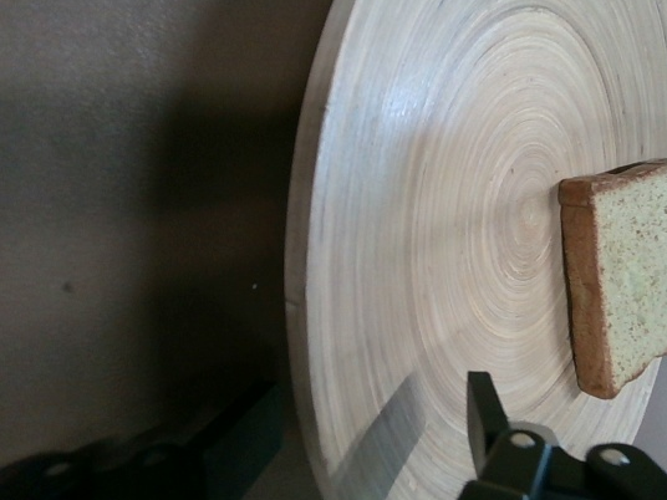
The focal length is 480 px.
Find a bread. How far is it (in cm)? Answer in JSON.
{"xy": [648, 228], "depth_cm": 25.7}
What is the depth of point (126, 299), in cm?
11.5
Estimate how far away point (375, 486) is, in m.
0.128
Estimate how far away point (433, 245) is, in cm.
17.0
